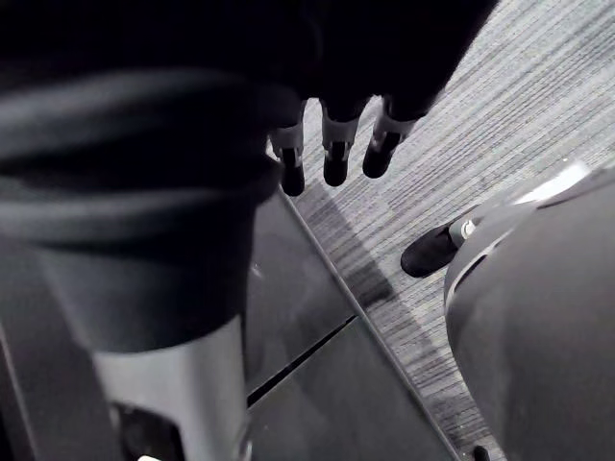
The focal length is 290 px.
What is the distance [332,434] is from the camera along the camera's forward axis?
21.5 cm

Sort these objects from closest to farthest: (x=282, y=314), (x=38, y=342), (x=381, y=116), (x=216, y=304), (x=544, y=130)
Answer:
(x=216, y=304)
(x=38, y=342)
(x=381, y=116)
(x=282, y=314)
(x=544, y=130)

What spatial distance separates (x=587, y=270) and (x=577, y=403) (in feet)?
0.132

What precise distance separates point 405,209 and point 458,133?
0.564 feet

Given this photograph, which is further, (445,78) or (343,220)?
(343,220)

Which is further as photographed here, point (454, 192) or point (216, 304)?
point (454, 192)

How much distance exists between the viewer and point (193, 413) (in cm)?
6.2

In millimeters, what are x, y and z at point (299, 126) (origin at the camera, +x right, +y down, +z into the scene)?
(0, -58, 146)

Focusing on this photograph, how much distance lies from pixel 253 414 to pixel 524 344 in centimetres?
14.5

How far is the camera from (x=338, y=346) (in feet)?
1.005

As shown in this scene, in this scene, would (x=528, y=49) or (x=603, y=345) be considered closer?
(x=603, y=345)

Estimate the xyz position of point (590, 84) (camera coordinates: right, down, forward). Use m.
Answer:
(0.480, -0.260, 0.462)

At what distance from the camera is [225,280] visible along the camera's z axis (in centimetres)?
6.2

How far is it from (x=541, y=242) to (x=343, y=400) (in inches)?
8.00

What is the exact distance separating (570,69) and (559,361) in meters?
0.635

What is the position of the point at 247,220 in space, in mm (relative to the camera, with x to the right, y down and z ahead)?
(-11, -5, 63)

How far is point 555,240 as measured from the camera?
10.8 centimetres

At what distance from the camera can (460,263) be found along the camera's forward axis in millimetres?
172

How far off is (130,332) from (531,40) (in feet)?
2.388

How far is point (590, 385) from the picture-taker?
2.85 inches

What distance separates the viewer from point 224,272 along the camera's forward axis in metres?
0.062

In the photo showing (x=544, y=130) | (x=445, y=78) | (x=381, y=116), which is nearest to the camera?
(x=445, y=78)

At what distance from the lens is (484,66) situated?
21.02 inches
